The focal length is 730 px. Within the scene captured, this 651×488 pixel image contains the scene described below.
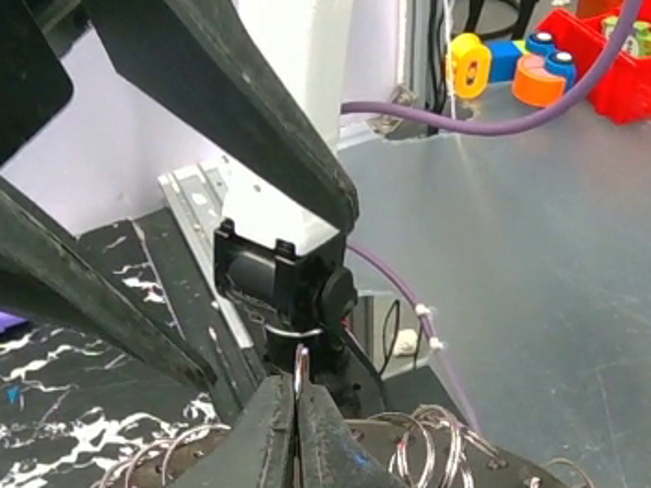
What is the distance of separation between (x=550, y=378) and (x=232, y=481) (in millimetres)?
507

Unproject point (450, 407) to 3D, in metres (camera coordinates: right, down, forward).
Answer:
(0.094, 0.123, 0.539)

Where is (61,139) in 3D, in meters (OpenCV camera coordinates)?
(-0.246, -0.097, 0.679)

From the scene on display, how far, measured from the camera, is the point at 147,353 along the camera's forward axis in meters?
0.13

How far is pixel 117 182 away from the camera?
2.405 feet

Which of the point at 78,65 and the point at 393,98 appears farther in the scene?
the point at 393,98

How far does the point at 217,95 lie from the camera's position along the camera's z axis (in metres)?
0.15

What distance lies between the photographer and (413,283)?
2.099 feet

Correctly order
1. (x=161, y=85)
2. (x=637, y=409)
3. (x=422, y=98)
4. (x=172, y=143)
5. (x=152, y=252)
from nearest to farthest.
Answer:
(x=161, y=85) < (x=637, y=409) < (x=152, y=252) < (x=172, y=143) < (x=422, y=98)

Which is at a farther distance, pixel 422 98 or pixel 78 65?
pixel 422 98

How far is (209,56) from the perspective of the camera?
137 millimetres

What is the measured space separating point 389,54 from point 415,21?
0.170 feet

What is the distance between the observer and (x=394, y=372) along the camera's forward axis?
56.6cm

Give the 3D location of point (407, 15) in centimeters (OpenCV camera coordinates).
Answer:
(8.3, -23.0, 76.0)

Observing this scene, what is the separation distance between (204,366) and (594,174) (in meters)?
0.68

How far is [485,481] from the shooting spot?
48.2cm

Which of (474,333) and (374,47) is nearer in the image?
(474,333)

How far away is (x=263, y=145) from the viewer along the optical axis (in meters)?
0.15

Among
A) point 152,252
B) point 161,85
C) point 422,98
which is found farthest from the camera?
point 422,98

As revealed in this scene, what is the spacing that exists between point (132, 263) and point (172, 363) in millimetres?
572

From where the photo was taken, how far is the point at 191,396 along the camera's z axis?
560 mm

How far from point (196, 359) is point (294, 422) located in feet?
0.08

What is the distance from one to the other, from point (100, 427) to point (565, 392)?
0.35 metres
